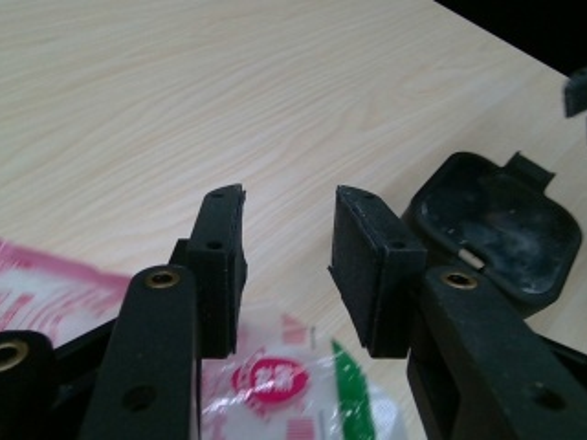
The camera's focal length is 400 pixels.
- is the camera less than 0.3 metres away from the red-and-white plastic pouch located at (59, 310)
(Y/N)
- Y
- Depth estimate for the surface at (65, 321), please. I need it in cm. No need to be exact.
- approximately 16 centimetres
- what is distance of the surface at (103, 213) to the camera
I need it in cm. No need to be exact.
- approximately 25 centimetres
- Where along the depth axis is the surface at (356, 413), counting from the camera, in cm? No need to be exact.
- approximately 15 centimetres
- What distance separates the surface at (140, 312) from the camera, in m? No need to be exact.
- approximately 0.06 metres
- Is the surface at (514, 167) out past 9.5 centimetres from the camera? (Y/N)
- Y
